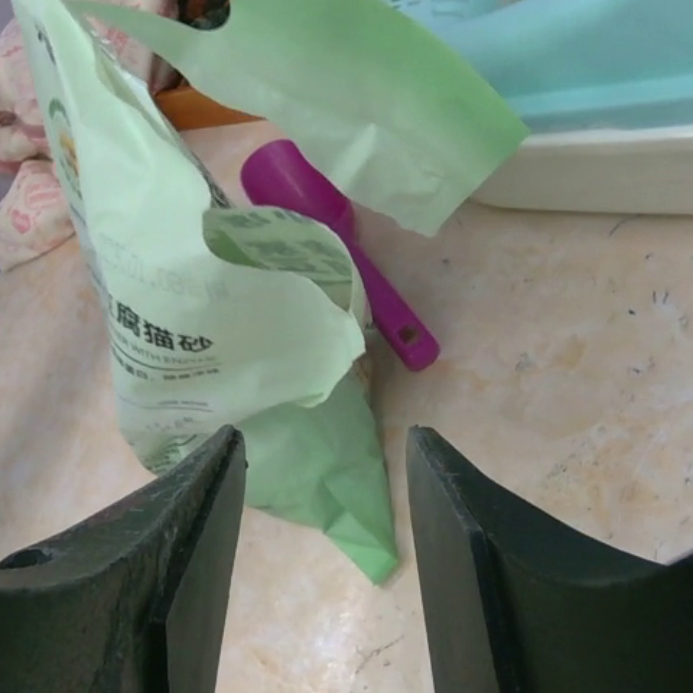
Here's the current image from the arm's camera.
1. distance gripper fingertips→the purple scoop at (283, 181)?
35.3 cm
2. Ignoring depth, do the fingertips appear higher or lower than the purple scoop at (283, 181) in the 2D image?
lower
